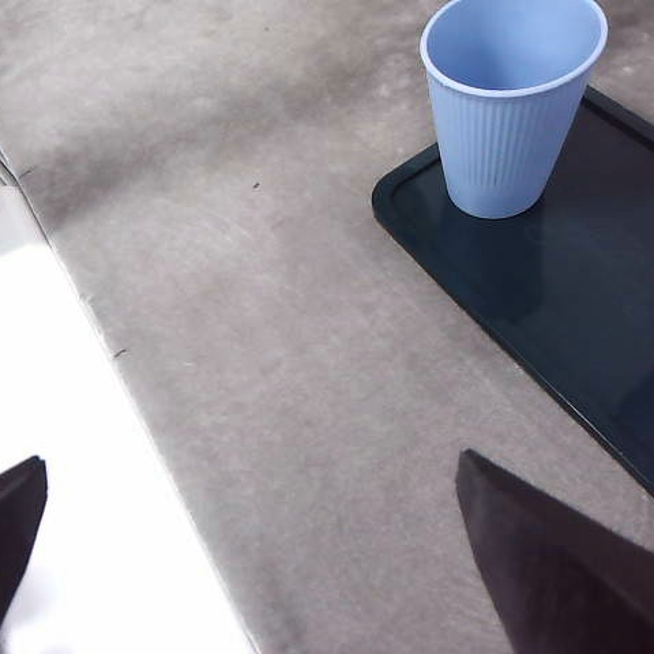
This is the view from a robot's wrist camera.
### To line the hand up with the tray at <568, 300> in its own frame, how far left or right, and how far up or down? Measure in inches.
right by 6.8; down by 1.5

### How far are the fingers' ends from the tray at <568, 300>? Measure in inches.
11.0

